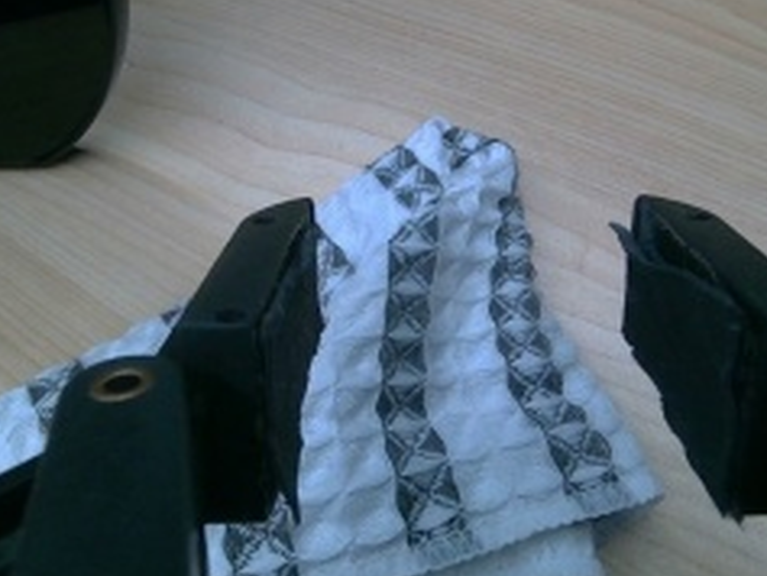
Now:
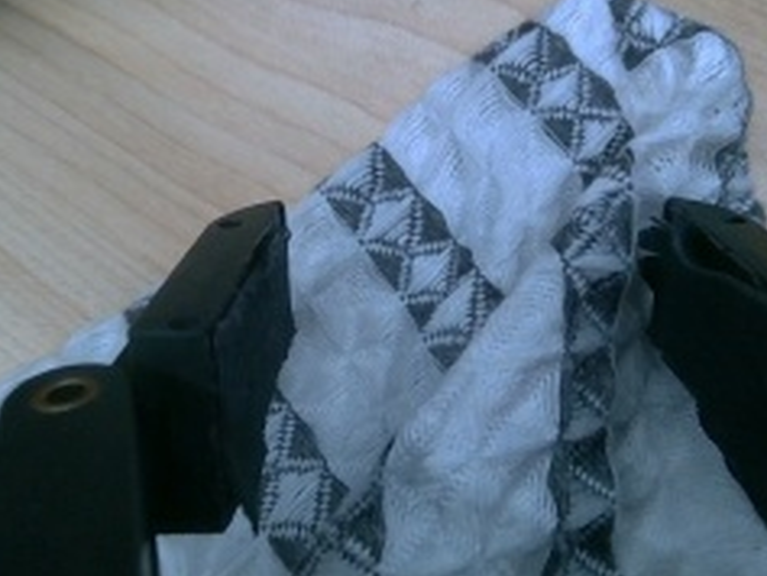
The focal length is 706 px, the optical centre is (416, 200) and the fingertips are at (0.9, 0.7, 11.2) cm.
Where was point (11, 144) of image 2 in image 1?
[98, 236]
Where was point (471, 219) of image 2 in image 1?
[356, 251]
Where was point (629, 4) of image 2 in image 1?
[457, 133]
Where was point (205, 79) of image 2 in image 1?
[213, 193]
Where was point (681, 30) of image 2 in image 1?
[483, 143]
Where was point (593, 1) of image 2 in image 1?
[431, 131]
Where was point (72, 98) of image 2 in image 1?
[135, 208]
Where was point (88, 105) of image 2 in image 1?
[144, 211]
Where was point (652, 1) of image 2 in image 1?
[470, 130]
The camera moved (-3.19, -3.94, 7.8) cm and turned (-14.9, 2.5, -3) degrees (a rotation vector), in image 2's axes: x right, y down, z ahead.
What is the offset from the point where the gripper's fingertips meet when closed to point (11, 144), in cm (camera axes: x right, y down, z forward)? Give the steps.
In image 1: (98, 236)
Lens distortion: small
Without the rotation = (98, 236) rotated by (14.9, -2.5, 3) degrees = (55, 30)
Shift in y = 30 - 144 = -114 px
Pixels from centre = 30 - 200 = -170 px
Depth = (focal length · move down - pixels from centre · move ahead) / shift = (706 · (-3.94) - (-170) · 7.8) / (-114) = (-2781.64 - (-1326)) / (-114) = -1455.64 / (-114) = 12.8 cm
Right of the camera = (x - centre x) · depth / focal length = (11 - 416) · 12.8 / 706 = -7.3 cm
Down from the camera = (y - centre y) · depth / focal length = (144 - 200) · 12.8 / 706 = -1.0 cm
Offset = (right, down, depth) - fingertips = (-7.3, -1.0, 12.8) - (0.9, 0.7, 11.2) = (-8.2, -1.7, 1.6) cm
Between the fingers? no
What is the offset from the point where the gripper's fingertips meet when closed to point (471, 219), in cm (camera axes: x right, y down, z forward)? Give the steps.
In image 1: (356, 251)
Lens distortion: small
Without the rotation = (356, 251) rotated by (14.9, -2.5, 3) degrees = (326, 61)
Shift in y = 61 - 219 = -158 px
Pixels from centre = 61 - 200 = -139 px
Depth = (focal length · move down - pixels from centre · move ahead) / shift = (706 · (-3.94) - (-139) · 7.8) / (-158) = (-2781.64 - (-1084.2)) / (-158) = -1697.44 / (-158) = 10.7 cm
Right of the camera = (x - centre x) · depth / focal length = (471 - 416) · 10.7 / 706 = 0.8 cm
Down from the camera = (y - centre y) · depth / focal length = (219 - 200) · 10.7 / 706 = 0.3 cm
Offset = (right, down, depth) - fingertips = (0.8, 0.3, 10.7) - (0.9, 0.7, 11.2) = (-0.1, -0.4, -0.5) cm
Between the fingers? yes
